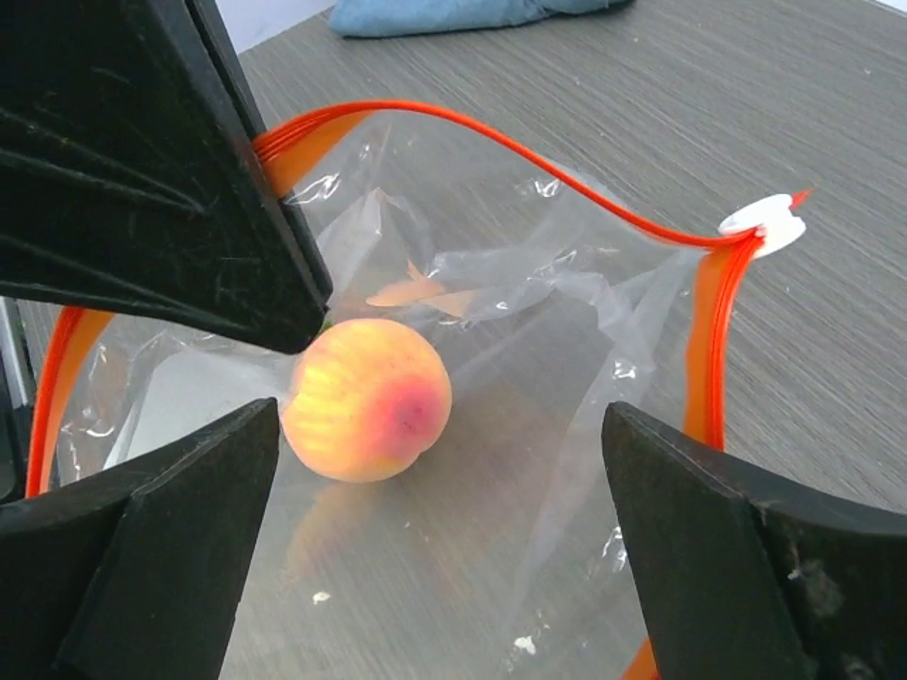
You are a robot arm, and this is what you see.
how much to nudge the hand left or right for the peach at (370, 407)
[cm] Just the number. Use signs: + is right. -3.1
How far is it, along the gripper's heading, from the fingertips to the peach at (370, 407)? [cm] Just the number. 5.6
